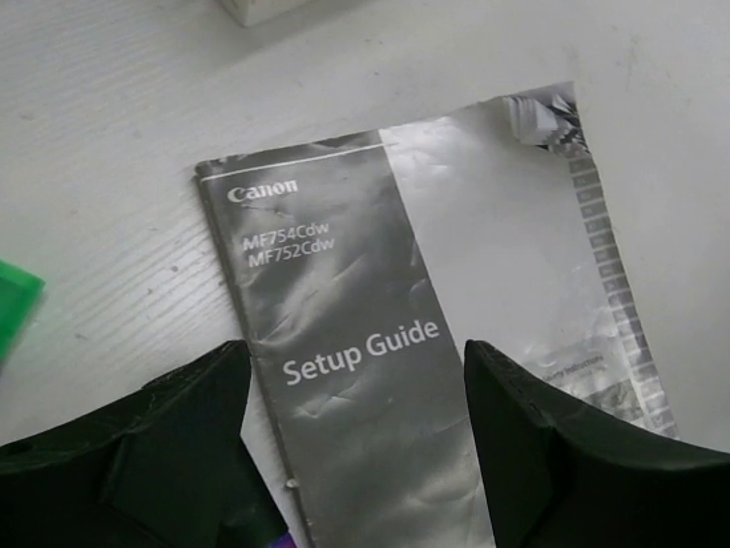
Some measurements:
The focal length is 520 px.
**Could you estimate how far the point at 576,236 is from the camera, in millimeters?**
Approx. 253 millimeters

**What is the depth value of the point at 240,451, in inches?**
Approx. 7.6 inches

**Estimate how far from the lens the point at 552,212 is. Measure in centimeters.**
Approx. 25.3 centimeters

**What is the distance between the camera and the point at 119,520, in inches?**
Approx. 2.9 inches

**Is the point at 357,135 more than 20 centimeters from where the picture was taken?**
Yep

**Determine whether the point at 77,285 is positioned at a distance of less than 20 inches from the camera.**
Yep

